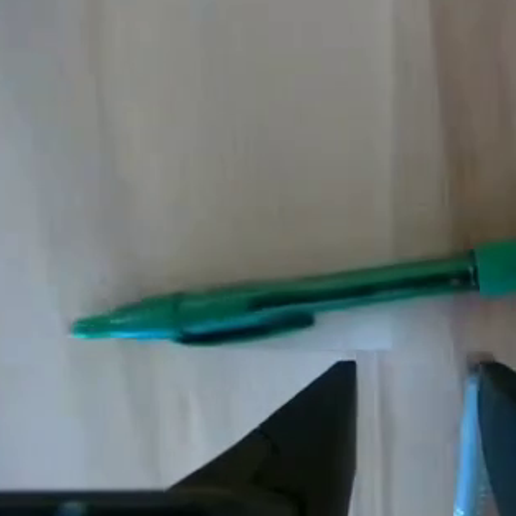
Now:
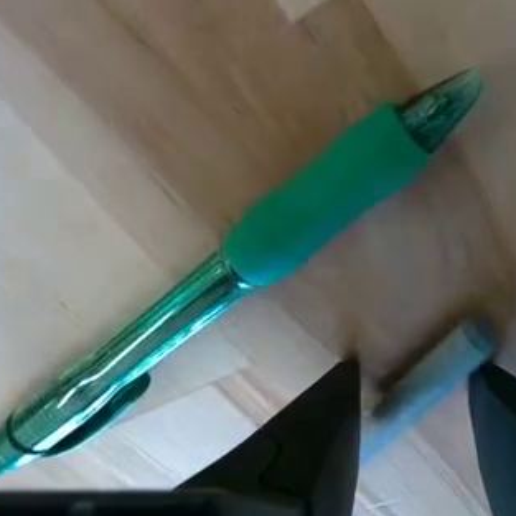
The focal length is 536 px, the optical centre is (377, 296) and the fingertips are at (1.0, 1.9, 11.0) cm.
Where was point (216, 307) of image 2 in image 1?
[406, 291]
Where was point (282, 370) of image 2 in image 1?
[411, 365]
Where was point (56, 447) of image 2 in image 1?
[199, 337]
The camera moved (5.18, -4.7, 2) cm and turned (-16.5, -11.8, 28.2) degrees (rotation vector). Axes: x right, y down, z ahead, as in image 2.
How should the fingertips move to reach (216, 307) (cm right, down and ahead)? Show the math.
Same point in image 1: (406, 291)
Lens distortion: small
Corrected for the turn = (406, 291) rotated by (16.5, 11.8, -28.2) degrees = (474, 92)
Shift in x = 474 - 216 = 258 px
Pixels from centre = 474 - 377 = 97 px
Depth = (focal length * move right - pixels from centre * move ahead) / shift = (536 * 5.18 - 97 * 2) / 258 = (2776.48 - 194) / 258 = 2582.48 / 258 = 10.0 cm
Right of the camera = (x - centre x) * depth / focal length = (216 - 377) * 10.0 / 536 = -3.0 cm
Down from the camera = (y - centre y) * depth / focal length = (307 - 296) * 10.0 / 536 = 0.2 cm
From the fingertips = (right, down, depth) - fingertips = (-3.0, 0.2, 10.0) - (1.0, 1.9, 11.0) = (-4.0, -1.7, -1.0) cm
Would the fingertips close on that exact spot? no
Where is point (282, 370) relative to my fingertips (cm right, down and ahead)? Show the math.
Same point in image 1: (411, 365)
Lens distortion: small
Corrected for the turn = (411, 365) rotated by (16.5, 11.8, -28.2) degrees = (514, 161)
Shift in x = 514 - 282 = 232 px
Pixels from centre = 514 - 377 = 137 px
Depth = (focal length * move right - pixels from centre * move ahead) / shift = (536 * 5.18 - 137 * 2) / 232 = (2776.48 - 274) / 232 = 2502.48 / 232 = 10.8 cm
Right of the camera = (x - centre x) * depth / focal length = (282 - 377) * 10.8 / 536 = -1.9 cm
Down from the camera = (y - centre y) * depth / focal length = (370 - 296) * 10.8 / 536 = 1.5 cm
From the fingertips = (right, down, depth) - fingertips = (-1.9, 1.5, 10.8) - (1.0, 1.9, 11.0) = (-2.9, -0.4, -0.2) cm
Would the fingertips close on that exact spot? maybe
